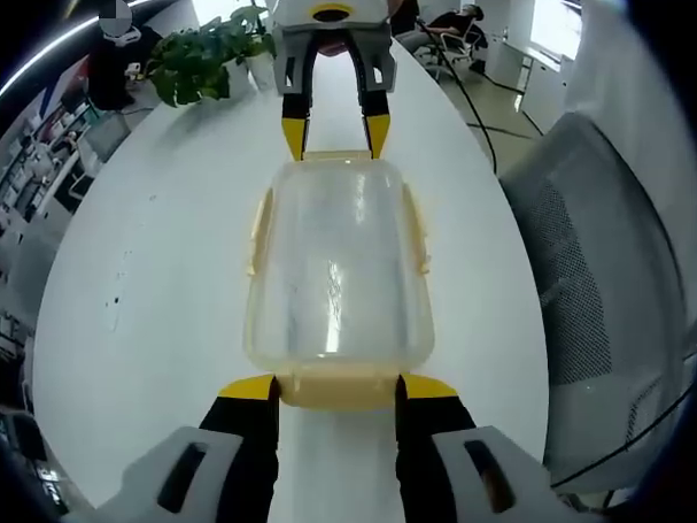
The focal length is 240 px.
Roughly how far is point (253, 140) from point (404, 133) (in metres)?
0.27

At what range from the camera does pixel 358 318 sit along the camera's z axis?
180mm

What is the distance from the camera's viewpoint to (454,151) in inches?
13.22

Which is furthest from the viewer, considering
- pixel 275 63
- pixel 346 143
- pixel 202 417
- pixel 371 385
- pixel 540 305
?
pixel 346 143

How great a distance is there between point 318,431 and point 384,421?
5.9cm

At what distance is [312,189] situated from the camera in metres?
0.22

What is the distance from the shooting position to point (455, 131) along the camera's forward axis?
14.37 inches

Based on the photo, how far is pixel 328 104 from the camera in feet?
1.43

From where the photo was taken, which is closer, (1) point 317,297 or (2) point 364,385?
(2) point 364,385

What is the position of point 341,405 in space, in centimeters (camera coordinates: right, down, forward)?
(-0.3, 7.1, 10.6)

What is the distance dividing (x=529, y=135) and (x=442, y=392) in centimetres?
262.7

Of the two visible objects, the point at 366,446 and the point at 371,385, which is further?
the point at 366,446

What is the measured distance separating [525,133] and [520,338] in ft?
8.02

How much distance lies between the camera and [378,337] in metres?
0.17

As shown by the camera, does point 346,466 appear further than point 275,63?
Yes

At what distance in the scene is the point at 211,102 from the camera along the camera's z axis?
0.55 metres

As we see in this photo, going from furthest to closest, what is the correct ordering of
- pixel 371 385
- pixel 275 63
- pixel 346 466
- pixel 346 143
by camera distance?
pixel 346 143
pixel 346 466
pixel 275 63
pixel 371 385

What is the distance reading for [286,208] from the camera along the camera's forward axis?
0.21 metres

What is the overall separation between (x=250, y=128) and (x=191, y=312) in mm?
377

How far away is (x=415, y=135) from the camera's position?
0.36m

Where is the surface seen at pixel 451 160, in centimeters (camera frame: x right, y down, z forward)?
(15.8, -15.4, 32.5)

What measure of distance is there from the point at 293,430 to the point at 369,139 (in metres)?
0.27

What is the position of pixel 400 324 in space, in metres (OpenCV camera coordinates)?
(0.040, 0.048, 0.179)
